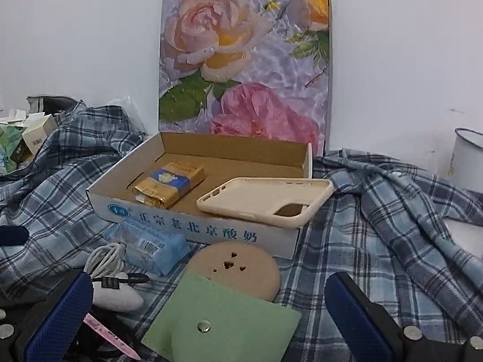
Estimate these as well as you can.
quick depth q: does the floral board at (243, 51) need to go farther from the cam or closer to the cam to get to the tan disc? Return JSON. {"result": "closer"}
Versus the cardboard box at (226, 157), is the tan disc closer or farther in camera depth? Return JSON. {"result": "closer"}
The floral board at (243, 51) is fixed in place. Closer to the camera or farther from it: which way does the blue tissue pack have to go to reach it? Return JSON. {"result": "farther"}
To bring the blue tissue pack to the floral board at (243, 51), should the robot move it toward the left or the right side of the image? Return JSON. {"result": "right"}
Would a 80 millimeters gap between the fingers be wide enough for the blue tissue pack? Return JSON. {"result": true}
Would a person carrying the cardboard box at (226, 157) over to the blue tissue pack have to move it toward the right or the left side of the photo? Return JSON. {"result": "left"}
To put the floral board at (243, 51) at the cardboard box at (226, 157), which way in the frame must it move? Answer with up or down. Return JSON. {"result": "down"}
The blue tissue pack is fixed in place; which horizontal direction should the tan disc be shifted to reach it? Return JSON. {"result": "left"}
